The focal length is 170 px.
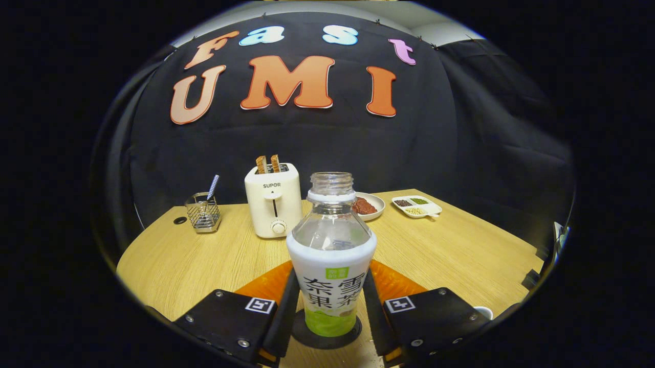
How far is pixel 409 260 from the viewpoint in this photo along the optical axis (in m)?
0.30

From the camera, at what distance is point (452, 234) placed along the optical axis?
369mm

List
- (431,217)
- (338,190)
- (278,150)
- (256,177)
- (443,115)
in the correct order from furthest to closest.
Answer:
(443,115)
(278,150)
(431,217)
(256,177)
(338,190)

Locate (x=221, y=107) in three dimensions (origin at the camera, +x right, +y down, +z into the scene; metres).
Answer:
(-0.417, -0.360, 0.454)

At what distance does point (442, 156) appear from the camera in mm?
843

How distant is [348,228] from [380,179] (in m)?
0.68

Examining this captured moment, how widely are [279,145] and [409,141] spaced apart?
0.61 meters

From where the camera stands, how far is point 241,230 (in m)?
0.38

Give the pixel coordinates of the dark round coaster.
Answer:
(301, 334)

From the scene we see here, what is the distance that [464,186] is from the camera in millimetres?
914

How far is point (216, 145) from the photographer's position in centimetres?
49.9

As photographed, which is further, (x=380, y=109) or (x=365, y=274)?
(x=380, y=109)

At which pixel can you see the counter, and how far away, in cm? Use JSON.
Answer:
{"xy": [460, 250], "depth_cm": 29.9}

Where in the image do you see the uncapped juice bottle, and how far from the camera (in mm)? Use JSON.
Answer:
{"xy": [331, 255], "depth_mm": 89}

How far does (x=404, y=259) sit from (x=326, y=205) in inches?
11.68

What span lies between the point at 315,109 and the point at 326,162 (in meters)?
0.24

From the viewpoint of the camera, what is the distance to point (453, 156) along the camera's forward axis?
2.863 feet

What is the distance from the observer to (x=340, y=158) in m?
0.65

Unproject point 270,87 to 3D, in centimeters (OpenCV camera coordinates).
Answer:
(-22.6, -44.0, 48.1)

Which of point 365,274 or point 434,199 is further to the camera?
point 434,199
